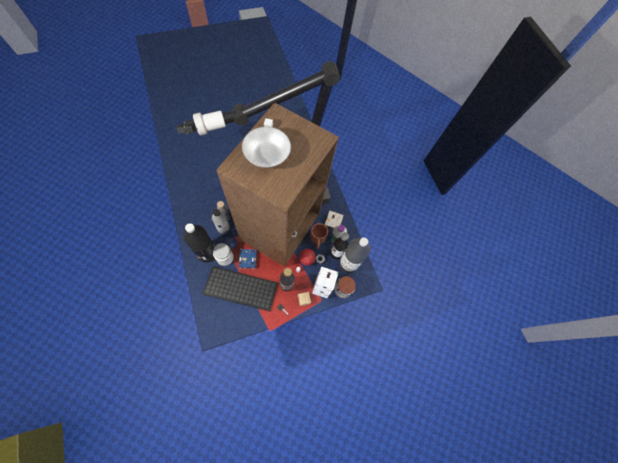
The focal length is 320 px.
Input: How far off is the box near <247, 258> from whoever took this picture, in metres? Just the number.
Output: 1.45
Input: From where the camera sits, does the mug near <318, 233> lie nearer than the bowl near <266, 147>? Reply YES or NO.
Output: NO
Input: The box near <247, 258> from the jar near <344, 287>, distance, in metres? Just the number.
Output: 0.45
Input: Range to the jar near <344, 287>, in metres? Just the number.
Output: 1.37
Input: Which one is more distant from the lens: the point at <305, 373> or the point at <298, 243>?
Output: point at <305, 373>
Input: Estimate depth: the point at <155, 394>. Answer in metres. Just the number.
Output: 2.02
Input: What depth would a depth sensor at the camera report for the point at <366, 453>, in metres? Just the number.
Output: 1.99
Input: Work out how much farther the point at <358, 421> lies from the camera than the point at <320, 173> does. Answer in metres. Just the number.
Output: 0.79
